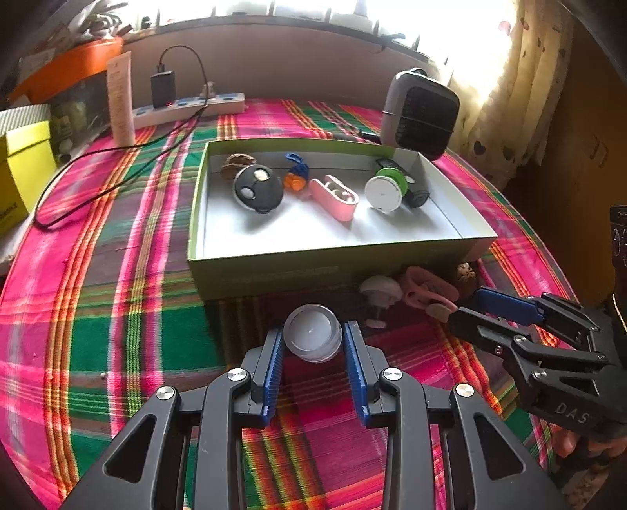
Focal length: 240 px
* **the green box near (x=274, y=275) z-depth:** 12.6 centimetres
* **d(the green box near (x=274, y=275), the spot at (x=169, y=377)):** 8.1 centimetres
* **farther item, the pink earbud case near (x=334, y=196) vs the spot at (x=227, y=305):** The pink earbud case near (x=334, y=196)
